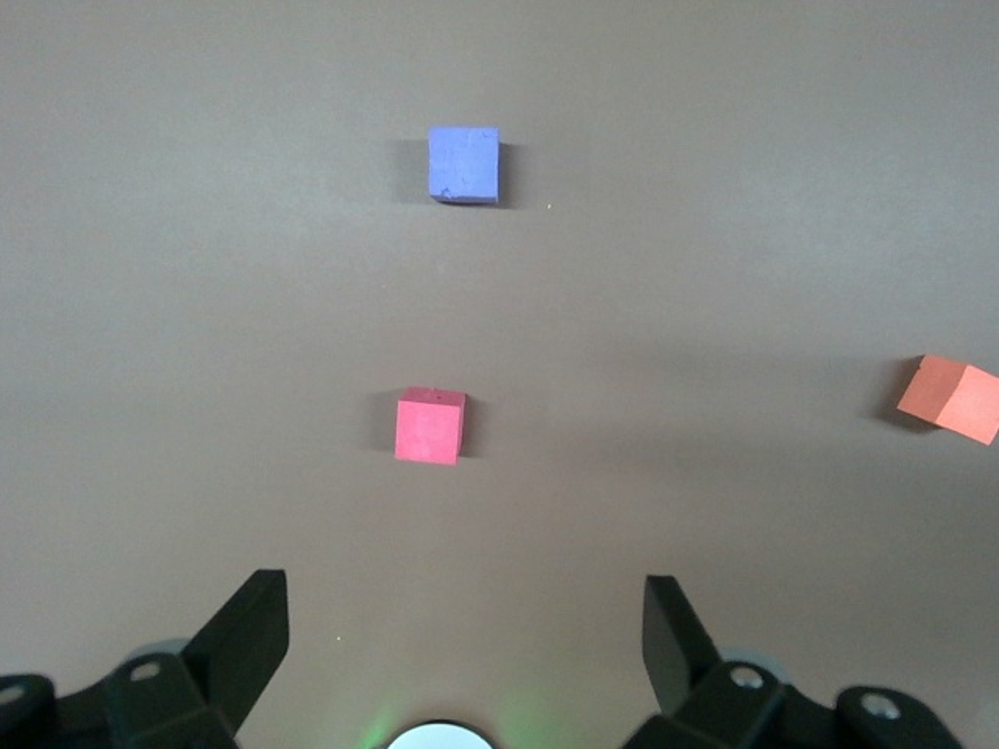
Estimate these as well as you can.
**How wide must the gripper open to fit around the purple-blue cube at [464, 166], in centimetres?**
Looks like 6.1 centimetres.

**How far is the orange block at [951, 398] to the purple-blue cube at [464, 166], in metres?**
That's roughly 0.504 metres.

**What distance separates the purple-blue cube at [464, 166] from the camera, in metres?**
0.534 metres from the camera.

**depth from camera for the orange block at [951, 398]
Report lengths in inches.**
About 22.4 inches from the camera.

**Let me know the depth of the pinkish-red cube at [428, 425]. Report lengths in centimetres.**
Its depth is about 58.3 centimetres.

